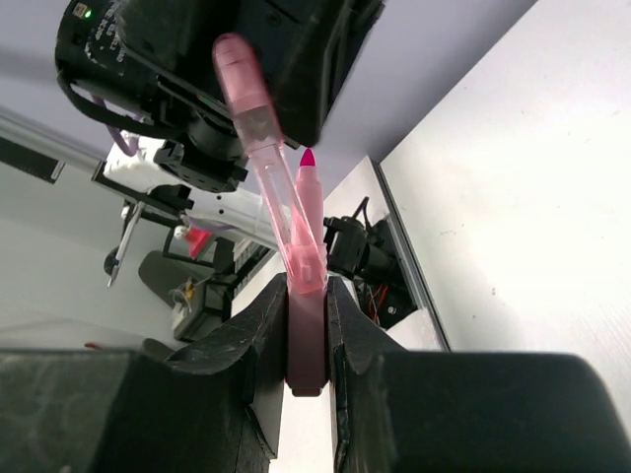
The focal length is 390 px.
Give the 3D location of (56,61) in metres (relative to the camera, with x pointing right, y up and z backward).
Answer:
(-0.141, 0.091, -0.201)

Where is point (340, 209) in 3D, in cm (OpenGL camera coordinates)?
(3.6, 5.3, -84.2)

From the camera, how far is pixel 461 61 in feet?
2.348

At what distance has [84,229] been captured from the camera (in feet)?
8.403

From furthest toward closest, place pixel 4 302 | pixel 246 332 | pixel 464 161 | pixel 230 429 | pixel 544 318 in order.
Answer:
pixel 4 302 → pixel 464 161 → pixel 544 318 → pixel 246 332 → pixel 230 429

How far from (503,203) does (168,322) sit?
2704 millimetres

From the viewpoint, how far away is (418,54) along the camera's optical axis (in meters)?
0.700

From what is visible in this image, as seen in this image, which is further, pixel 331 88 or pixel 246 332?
pixel 331 88

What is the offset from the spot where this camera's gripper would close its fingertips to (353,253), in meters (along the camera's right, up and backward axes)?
(0.048, -0.010, -0.414)

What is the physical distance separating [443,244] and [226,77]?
506 mm

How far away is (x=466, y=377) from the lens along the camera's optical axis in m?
0.033

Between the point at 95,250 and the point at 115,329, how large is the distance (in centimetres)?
54.8

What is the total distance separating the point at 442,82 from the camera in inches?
29.12

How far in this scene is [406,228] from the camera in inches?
26.06

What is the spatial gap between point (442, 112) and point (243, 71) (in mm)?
646

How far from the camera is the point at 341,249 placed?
0.558 metres

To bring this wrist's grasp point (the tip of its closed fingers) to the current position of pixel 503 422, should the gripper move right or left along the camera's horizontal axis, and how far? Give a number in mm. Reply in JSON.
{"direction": "right", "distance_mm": 20}

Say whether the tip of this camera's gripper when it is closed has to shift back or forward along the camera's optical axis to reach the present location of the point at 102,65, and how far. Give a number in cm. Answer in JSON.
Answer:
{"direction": "forward", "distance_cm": 5.3}

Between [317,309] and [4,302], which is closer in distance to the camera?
[317,309]

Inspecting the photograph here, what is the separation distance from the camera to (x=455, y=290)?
0.532m

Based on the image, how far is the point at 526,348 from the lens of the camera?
0.426 m

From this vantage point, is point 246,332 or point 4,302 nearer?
point 246,332

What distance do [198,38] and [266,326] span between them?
0.306 ft

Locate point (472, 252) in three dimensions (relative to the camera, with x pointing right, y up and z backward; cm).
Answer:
(20.5, -2.6, -53.3)

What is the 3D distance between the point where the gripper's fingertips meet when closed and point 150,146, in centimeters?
30.5

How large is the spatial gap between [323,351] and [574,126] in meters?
0.508

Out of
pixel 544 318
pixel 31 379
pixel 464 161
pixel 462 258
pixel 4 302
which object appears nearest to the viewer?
pixel 31 379
